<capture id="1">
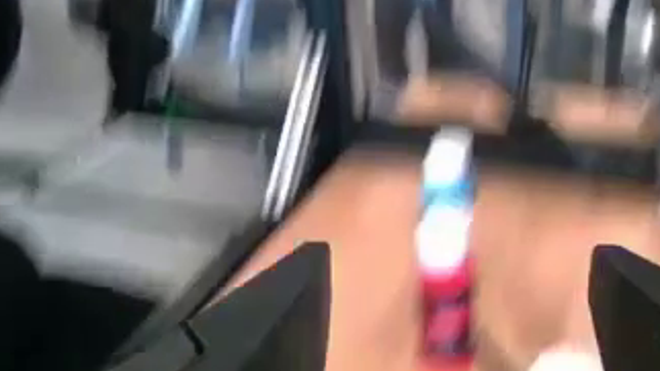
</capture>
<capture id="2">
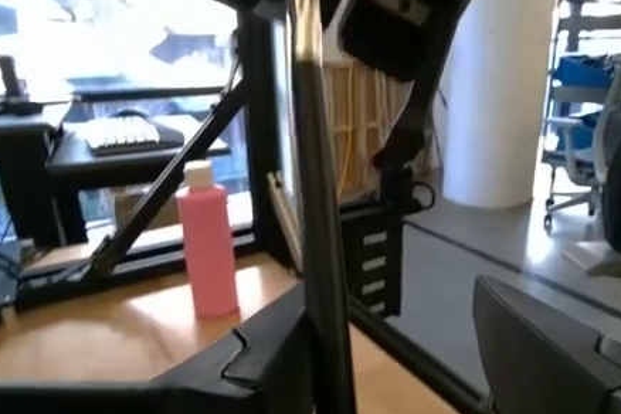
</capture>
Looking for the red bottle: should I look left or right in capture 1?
right
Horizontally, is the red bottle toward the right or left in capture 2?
left
